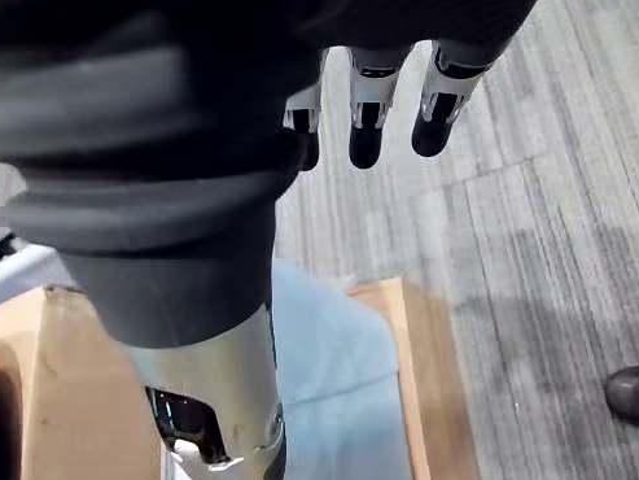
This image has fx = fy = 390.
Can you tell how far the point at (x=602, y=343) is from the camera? Roughly 519 millimetres.
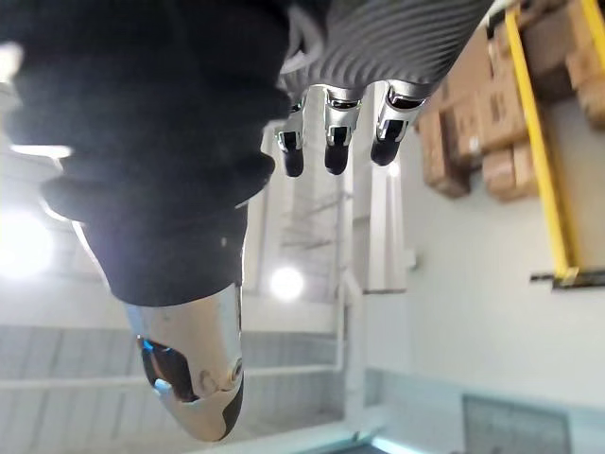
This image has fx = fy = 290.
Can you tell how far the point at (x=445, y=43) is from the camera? Roughly 81 millimetres.
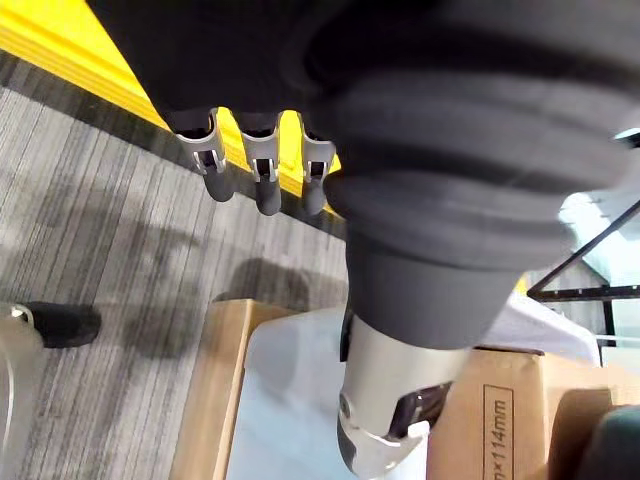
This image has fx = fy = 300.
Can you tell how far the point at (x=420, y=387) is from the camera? Roughly 95 millimetres.
